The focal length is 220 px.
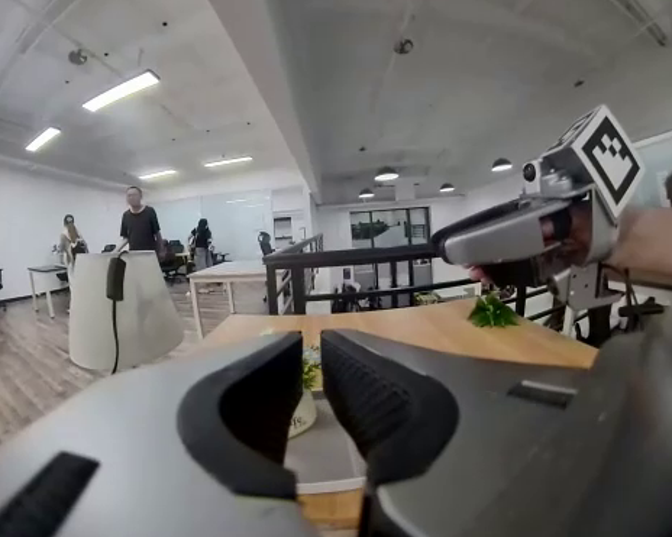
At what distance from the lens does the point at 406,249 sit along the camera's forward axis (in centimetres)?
114.5

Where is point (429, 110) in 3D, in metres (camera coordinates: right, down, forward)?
(1.938, -2.937, 3.462)

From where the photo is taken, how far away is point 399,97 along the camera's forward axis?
9.996 ft

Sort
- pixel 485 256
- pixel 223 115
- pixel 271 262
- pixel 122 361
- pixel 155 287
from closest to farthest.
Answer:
1. pixel 485 256
2. pixel 122 361
3. pixel 155 287
4. pixel 271 262
5. pixel 223 115

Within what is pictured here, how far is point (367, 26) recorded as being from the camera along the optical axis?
1.583 meters

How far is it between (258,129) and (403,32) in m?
3.538

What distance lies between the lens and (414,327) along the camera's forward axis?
0.819 metres

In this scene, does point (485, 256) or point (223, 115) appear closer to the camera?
point (485, 256)

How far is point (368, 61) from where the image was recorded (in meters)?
2.176

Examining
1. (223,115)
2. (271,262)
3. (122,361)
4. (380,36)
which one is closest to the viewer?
(122,361)

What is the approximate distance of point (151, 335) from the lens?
0.846ft

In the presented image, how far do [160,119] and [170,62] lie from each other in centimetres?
166.4

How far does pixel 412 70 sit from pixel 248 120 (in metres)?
3.287

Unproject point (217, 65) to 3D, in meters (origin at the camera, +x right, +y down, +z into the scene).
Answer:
(-1.551, -2.753, 1.899)

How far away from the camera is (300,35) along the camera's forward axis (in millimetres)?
1588

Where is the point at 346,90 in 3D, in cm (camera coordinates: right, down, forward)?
(27.3, -278.9, 277.5)

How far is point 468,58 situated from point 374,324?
12.341 feet

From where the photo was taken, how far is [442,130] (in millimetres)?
4239

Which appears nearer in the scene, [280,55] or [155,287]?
[155,287]

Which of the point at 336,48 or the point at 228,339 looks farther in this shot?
the point at 336,48

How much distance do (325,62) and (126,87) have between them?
248.6 cm

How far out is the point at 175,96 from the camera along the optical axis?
2.218 m

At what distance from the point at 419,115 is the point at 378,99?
3.514 ft
